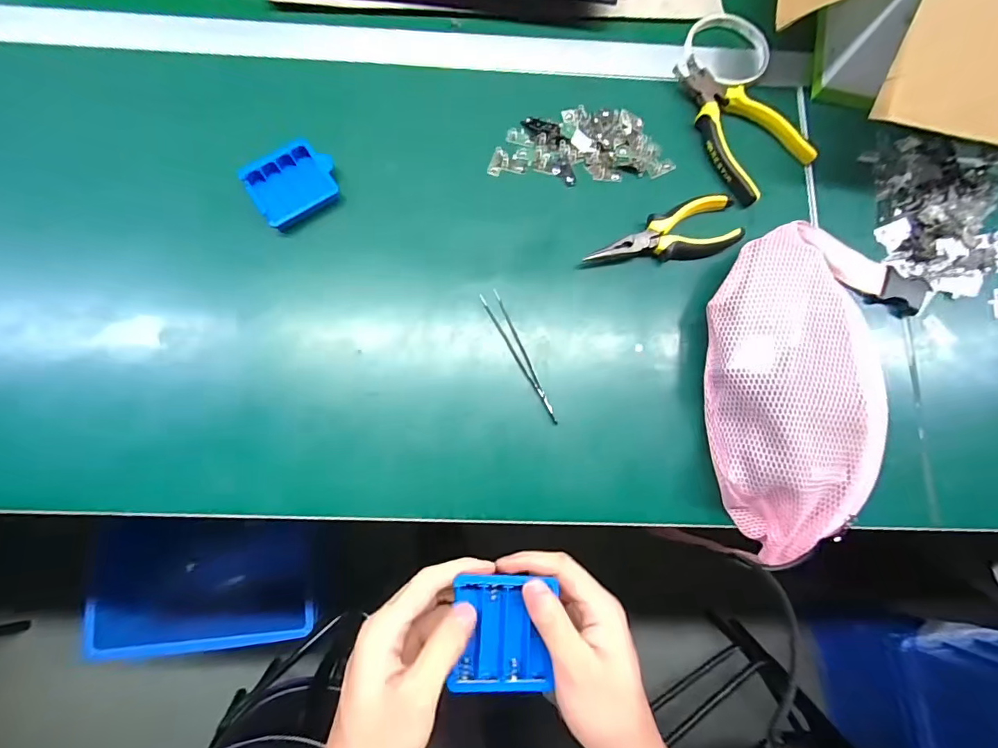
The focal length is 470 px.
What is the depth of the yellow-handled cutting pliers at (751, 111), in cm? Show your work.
Edges: (674, 68), (761, 194)
Actual size across the line of sight ~ 15.3 cm
Size in the image = sqrt((761 - 674)**2 + (194 - 68)**2) = 153 px
Distance = focal length * actual size / size in the image = 470 * 15.3 / 153 = 47.0 cm
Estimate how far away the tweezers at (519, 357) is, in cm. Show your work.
Edges: (485, 296), (555, 425)
Actual size across the line of sight ~ 13.3 cm
Size in the image = sqrt((555 - 485)**2 + (425 - 296)**2) = 147 px
Distance = focal length * actual size / size in the image = 470 * 13.3 / 147 = 42.5 cm
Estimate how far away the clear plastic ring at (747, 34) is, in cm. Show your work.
Edges: (680, 56), (770, 56)
Actual size across the line of sight ~ 9.3 cm
Size in the image = 770 - 680 = 90 px
Distance = focal length * actual size / size in the image = 470 * 9.3 / 90 = 48.6 cm
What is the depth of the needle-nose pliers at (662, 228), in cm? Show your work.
Edges: (582, 262), (732, 203)
Actual size across the line of sight ~ 15.4 cm
Size in the image = sqrt((732 - 582)**2 + (262 - 203)**2) = 161 px
Distance = focal length * actual size / size in the image = 470 * 15.4 / 161 = 45.0 cm
